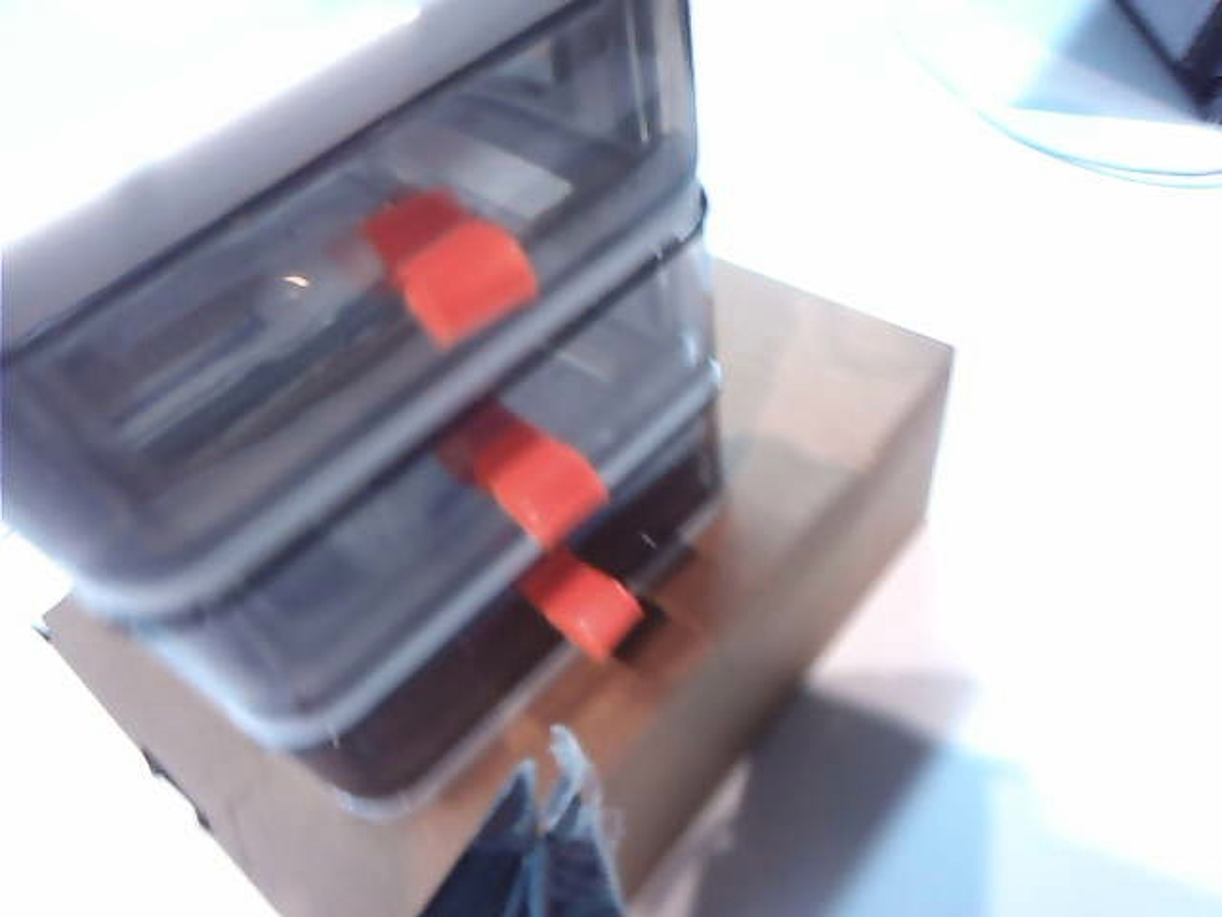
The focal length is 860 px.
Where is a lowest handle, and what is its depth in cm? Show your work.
Position in the image: (583, 602)
Endpoints: (558, 629), (604, 575)
Size in the image = √((604 − 558)² + (629 − 575)²) = 71 px
True size ≈ 1.6 cm
Depth = focal length × true size / size in the image = 860 × 1.6 / 71 = 19.4 cm
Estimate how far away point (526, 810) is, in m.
0.089
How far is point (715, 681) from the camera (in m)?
0.231
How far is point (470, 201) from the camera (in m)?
0.124
